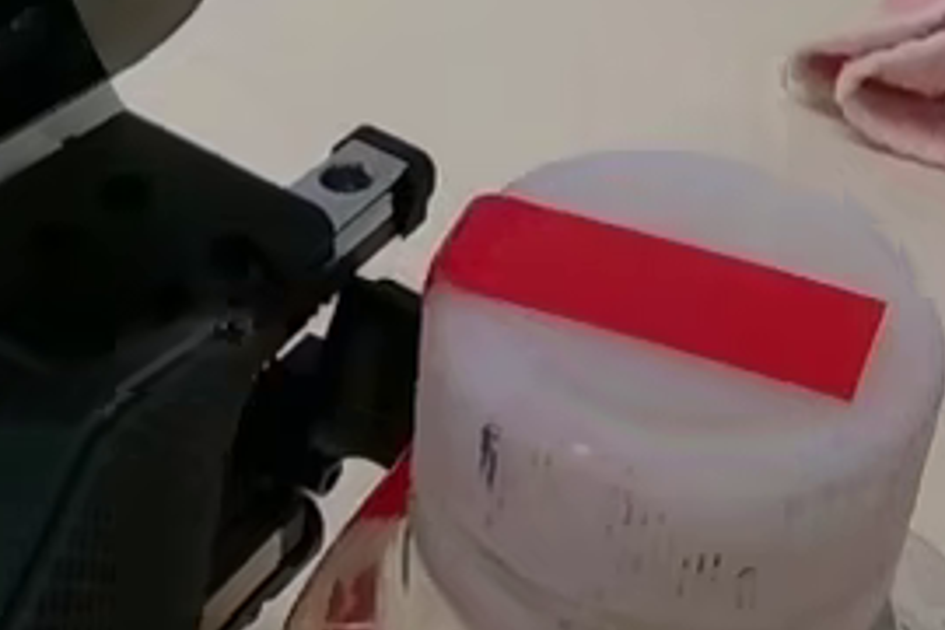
estimated depth of the red strip at (761,320): 11 centimetres
the red strip at (761,320) measured length: 3 centimetres
the bottle at (645,582) z distance from camera: 10 centimetres
